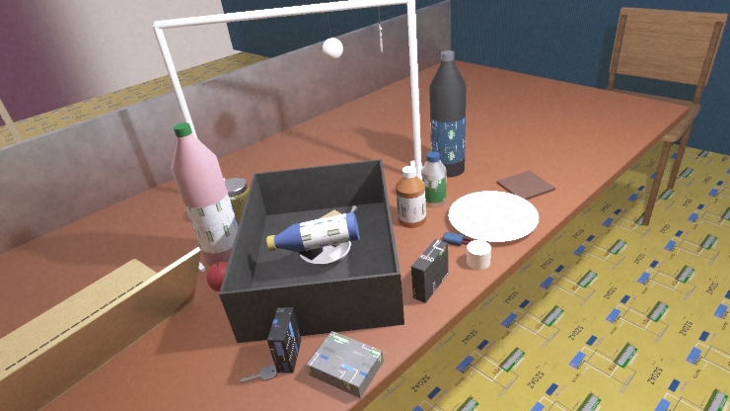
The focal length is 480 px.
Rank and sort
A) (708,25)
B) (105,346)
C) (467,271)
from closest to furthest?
(105,346) < (467,271) < (708,25)

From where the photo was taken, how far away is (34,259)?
1131mm

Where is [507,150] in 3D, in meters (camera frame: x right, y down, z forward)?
(0.399, -0.153, 1.334)

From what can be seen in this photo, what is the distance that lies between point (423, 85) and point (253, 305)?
1.260 metres

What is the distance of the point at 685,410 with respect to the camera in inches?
57.71

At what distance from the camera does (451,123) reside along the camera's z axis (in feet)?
3.812

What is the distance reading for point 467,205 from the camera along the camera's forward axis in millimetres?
1115

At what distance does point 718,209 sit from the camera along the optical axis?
2.257m

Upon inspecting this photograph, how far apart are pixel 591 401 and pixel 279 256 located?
115.4 centimetres

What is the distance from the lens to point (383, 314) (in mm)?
832

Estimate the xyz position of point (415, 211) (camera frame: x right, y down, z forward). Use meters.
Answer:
(0.113, 0.014, 1.058)

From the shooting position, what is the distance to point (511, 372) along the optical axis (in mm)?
1640

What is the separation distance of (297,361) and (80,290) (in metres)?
0.521

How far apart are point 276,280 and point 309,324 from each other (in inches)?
6.83

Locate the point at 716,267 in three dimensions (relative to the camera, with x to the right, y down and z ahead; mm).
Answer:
(1449, 254, 1951)

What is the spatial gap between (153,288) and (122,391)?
188 mm

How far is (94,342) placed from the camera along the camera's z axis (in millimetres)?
741

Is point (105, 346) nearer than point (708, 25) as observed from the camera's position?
Yes

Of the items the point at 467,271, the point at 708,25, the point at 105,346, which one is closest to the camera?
the point at 105,346

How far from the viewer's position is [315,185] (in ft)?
3.738

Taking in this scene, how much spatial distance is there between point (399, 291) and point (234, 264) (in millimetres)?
304
